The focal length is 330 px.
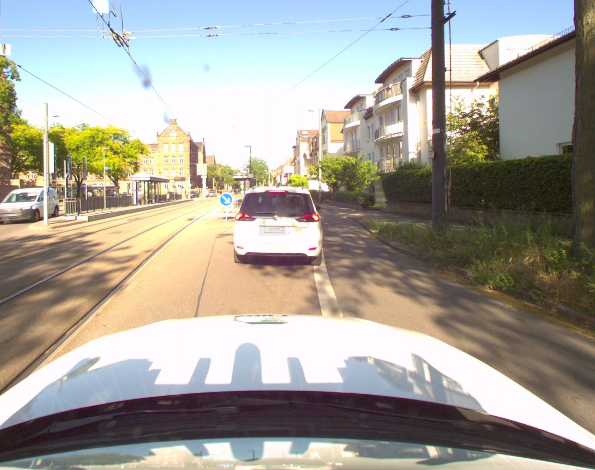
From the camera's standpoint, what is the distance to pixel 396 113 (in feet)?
88.0

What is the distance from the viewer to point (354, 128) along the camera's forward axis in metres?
36.8

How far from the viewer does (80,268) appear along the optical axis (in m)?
6.44

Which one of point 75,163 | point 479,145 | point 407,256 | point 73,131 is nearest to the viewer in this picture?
point 407,256

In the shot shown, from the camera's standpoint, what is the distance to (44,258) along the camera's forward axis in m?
7.36

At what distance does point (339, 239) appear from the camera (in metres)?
11.0

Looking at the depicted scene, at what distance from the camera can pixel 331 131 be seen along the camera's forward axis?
4902cm

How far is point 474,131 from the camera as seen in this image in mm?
18386

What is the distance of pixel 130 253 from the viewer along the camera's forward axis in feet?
26.5

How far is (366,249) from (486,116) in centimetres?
1628

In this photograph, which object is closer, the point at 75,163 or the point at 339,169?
the point at 339,169

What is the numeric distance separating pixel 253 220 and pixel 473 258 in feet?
12.5

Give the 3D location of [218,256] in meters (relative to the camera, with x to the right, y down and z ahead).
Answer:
(-1.85, 0.47, 7.63)

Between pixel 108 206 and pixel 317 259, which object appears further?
pixel 108 206

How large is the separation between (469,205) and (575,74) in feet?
27.9

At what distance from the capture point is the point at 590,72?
15.9 ft

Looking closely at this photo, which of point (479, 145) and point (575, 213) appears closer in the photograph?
point (575, 213)

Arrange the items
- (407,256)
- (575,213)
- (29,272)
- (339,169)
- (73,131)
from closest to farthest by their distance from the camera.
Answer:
(575,213) < (29,272) < (407,256) < (339,169) < (73,131)

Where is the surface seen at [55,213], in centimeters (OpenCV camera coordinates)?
(-1445, -116, 1816)

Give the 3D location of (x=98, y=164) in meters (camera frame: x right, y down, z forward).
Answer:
(-29.64, -10.13, 45.20)

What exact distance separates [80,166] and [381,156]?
45131 mm

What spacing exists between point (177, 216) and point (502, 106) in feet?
61.1

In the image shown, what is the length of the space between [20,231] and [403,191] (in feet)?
56.9
